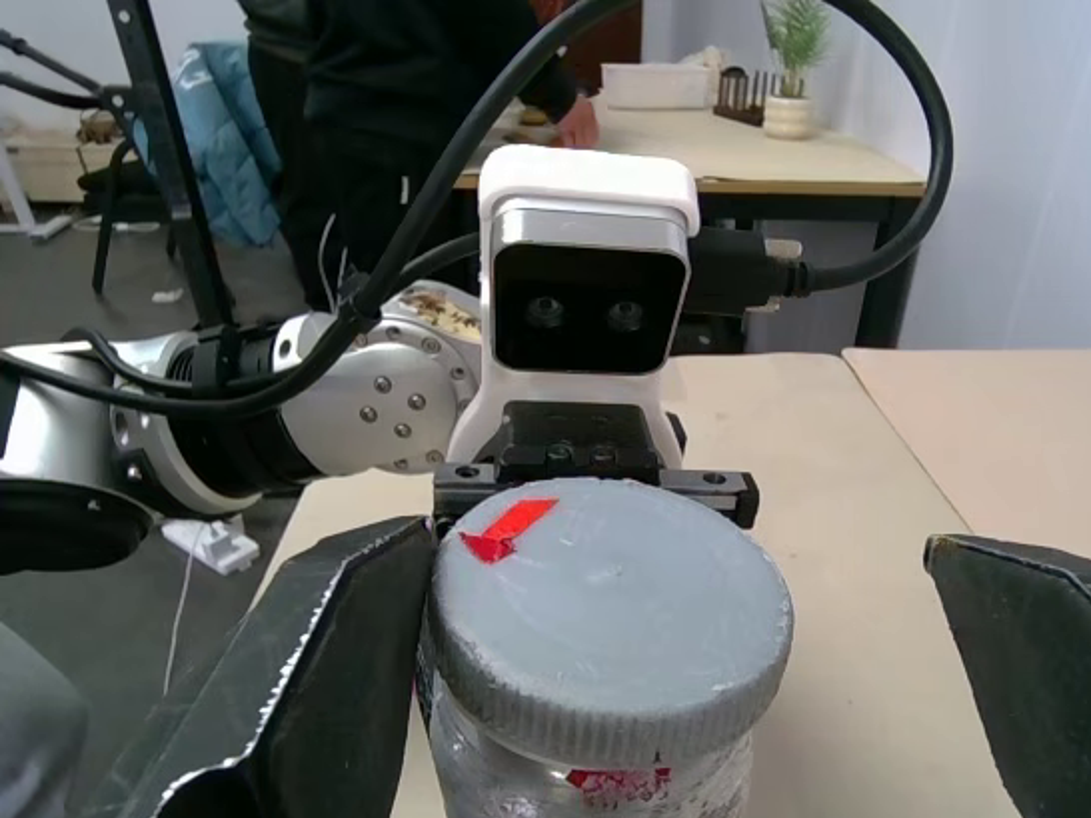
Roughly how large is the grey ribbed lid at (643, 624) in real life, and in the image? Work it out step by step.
Actual size ≈ 4.3 cm
Opposite edges: (436, 624), (792, 624)
Size in the image = 792 - 436 = 356 px
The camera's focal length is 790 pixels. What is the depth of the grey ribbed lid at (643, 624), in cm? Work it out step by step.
Distance = focal length * actual size / size in the image = 790 * 4.3 / 356 = 9.5 cm
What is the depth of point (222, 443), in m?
0.260
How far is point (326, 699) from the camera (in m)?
0.065
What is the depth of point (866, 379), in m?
0.619
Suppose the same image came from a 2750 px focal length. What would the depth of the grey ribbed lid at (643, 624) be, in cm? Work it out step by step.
Distance = focal length * actual size / size in the image = 2750 * 4.3 / 356 = 33.2 cm
